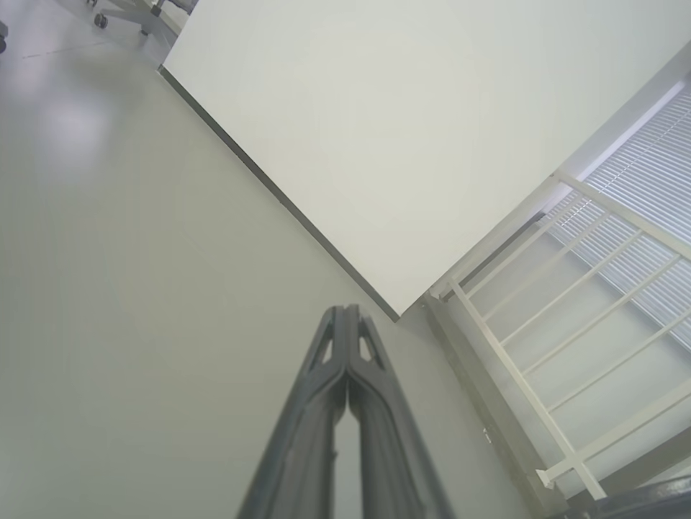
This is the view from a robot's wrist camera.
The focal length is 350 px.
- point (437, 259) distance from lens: 51.2 inches.
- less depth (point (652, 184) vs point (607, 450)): Point (607, 450).
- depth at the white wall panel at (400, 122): 49.2 inches.
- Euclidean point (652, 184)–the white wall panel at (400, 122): 37.5 inches.
